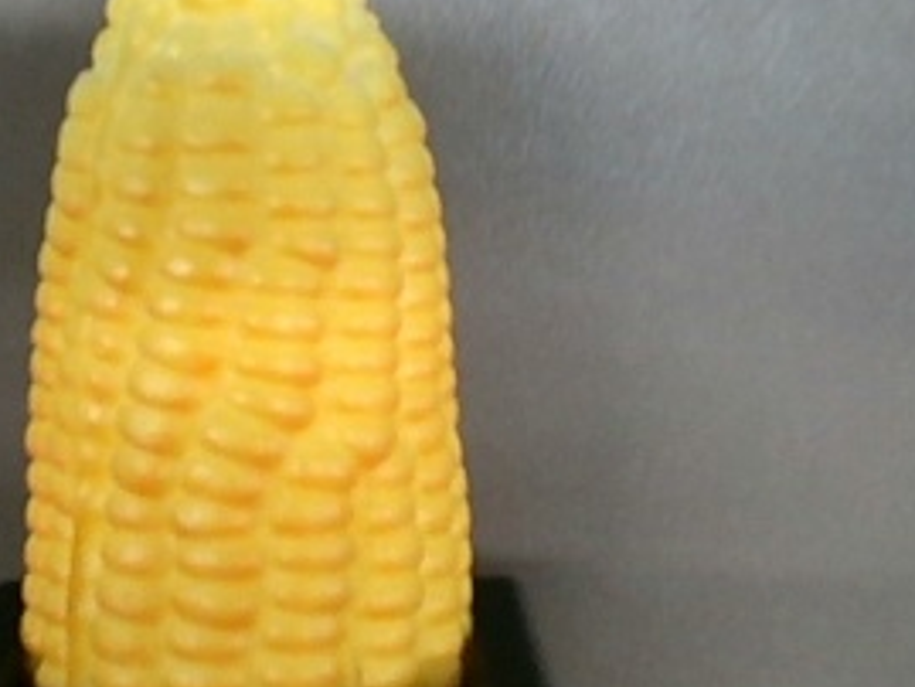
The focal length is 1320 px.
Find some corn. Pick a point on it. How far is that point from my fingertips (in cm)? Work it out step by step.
Where the fingertips would meet: at (258, 637), depth ≈ 16.4 cm
Corn: at (250, 528), depth ≈ 12.6 cm
Forward = object depth - fingertip depth = 12.6 - 16.4 = -3.8 cm
Right of the fingertips ≈ 0.2 cm
Down from the fingertips ≈ -2.4 cm
Total distance = √(forward² + right² + down²) = √((-3.8)² + 0.2² + (-2.4)²) = 4.5 cm
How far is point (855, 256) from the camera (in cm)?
15.8
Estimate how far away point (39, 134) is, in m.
0.153
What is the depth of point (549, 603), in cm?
16.0
